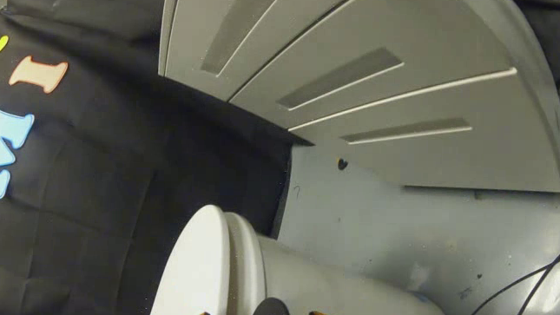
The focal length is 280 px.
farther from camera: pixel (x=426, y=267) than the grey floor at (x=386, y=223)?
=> Nope
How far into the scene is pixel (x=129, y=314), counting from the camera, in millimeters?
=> The depth is 769mm.
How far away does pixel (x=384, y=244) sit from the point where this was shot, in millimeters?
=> Approximately 660mm.
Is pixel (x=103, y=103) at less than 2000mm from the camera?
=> Yep
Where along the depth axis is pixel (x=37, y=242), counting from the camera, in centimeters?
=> About 69.9cm from the camera.
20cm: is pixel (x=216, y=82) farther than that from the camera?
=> Yep
